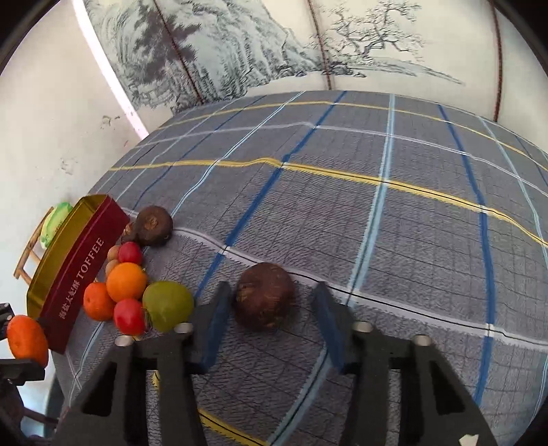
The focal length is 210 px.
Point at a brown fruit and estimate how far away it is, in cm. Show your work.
Pixel: (264, 295)
Edges: (234, 294), (295, 298)
Apparent size = sqrt((295 - 234)**2 + (298 - 294)**2) = 61 px
Actual size ~ 3.1 cm
Distance from the camera = focal length * actual size / apparent size = 210 * 3.1 / 61 = 10.7 cm
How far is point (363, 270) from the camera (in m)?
0.127
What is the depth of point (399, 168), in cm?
17.7
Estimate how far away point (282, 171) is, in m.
0.214
